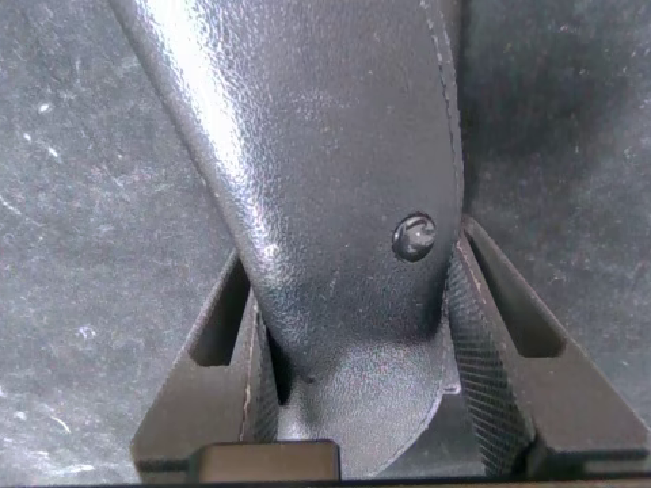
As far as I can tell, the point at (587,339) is 140 mm from the camera.
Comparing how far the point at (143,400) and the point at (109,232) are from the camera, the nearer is the point at (109,232).
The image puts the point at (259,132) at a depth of 100 mm.
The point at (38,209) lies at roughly 120 mm from the camera.
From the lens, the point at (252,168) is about 104 mm away.
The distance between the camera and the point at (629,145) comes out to 111 mm.
